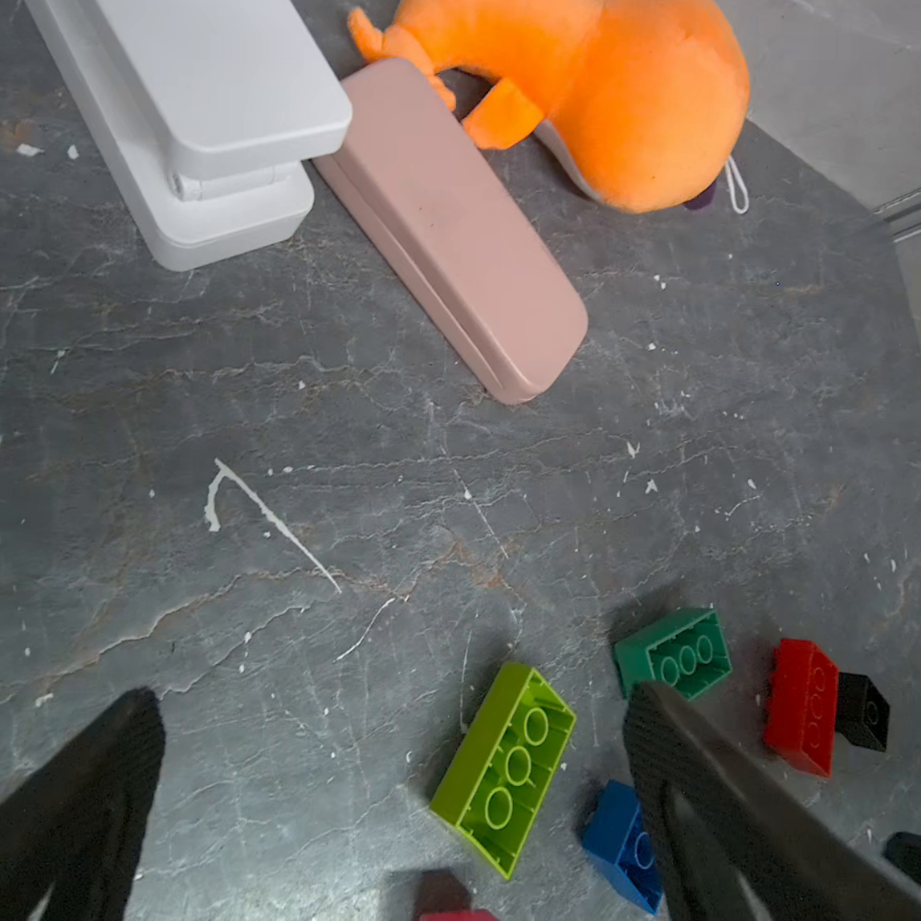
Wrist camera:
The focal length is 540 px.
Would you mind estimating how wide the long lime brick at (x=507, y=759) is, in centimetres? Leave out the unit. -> 4.0
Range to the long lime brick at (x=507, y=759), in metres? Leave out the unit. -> 0.213
